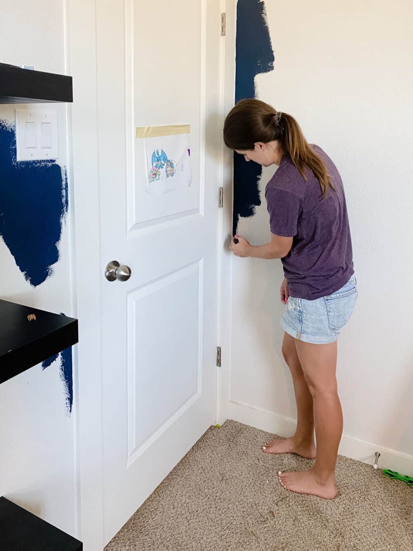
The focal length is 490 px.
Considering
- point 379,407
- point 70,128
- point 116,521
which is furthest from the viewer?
point 379,407

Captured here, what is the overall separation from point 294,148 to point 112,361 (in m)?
0.92

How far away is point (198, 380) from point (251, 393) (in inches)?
12.8

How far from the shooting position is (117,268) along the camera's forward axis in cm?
150

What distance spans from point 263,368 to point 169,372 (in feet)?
1.80

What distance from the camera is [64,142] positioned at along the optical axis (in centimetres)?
126

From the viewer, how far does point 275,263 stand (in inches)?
84.6

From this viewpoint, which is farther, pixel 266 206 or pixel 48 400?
pixel 266 206

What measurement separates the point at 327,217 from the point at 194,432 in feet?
3.71

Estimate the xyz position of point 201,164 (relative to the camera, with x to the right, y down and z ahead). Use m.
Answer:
(-0.02, -0.44, 1.96)

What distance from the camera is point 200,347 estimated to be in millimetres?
2148

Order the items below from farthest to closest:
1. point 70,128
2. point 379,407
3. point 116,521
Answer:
point 379,407 > point 116,521 > point 70,128

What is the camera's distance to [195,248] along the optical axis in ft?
6.50

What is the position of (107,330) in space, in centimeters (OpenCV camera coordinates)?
(-31, 17, 152)

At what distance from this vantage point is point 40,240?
48.8 inches

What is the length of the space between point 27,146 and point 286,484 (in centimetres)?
156

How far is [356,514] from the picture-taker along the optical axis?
1.82 m

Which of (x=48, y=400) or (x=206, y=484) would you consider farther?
(x=206, y=484)

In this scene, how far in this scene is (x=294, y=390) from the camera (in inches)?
84.6

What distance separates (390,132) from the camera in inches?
71.9

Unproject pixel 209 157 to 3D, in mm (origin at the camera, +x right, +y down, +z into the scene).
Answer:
(13, -480, 2012)

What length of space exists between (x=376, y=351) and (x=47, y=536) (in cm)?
142
